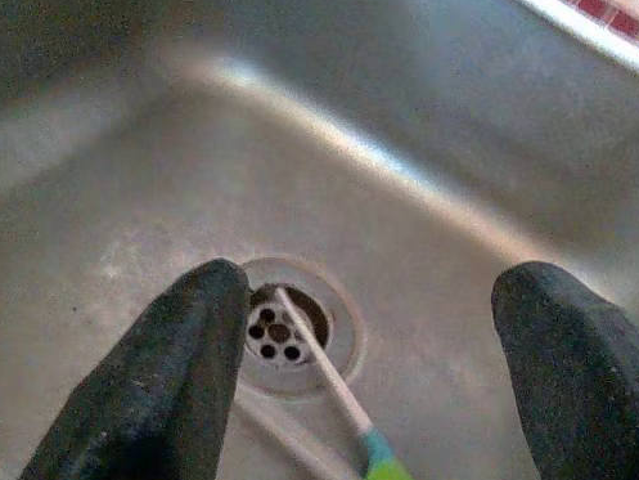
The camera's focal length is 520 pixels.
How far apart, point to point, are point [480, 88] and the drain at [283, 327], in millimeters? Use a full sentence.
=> Measured in 3D, the distance from point [480, 88] to the drain at [283, 327] is 171 millimetres.
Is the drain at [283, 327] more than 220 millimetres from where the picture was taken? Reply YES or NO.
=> YES.
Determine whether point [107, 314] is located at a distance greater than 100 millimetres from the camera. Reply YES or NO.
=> YES.
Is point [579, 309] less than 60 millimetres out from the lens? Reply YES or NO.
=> NO.
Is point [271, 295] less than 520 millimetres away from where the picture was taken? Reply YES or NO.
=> YES.
